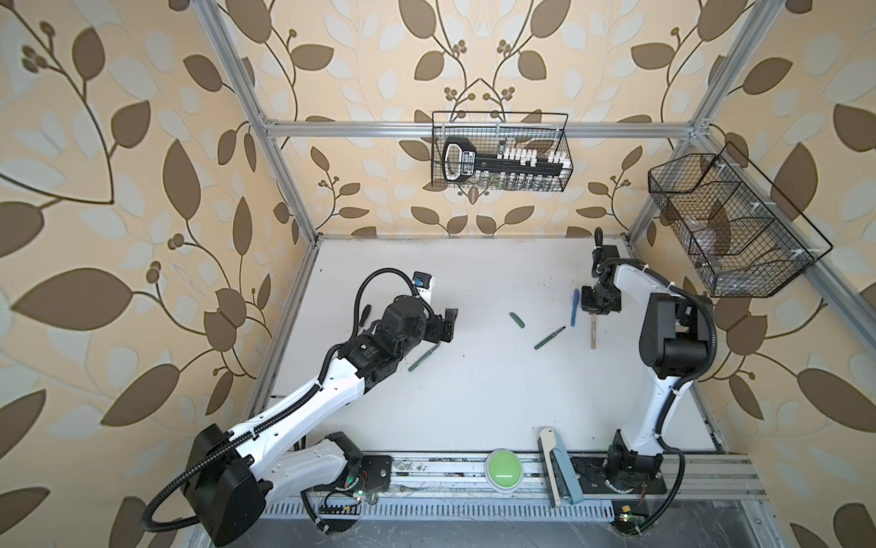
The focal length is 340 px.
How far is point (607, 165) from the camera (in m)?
1.038
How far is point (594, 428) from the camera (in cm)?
83.2
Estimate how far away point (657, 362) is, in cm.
54.9
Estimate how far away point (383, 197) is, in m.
1.126
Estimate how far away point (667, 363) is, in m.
0.545
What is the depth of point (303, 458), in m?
0.563
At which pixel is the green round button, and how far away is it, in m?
(503, 472), 0.733 m
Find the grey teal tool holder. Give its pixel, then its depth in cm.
(561, 482), 72.1 cm
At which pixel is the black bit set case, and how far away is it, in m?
(507, 168), 0.846 m
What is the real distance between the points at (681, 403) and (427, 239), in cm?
88.3
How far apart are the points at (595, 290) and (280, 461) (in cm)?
75.8
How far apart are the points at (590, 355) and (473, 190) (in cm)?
61.6
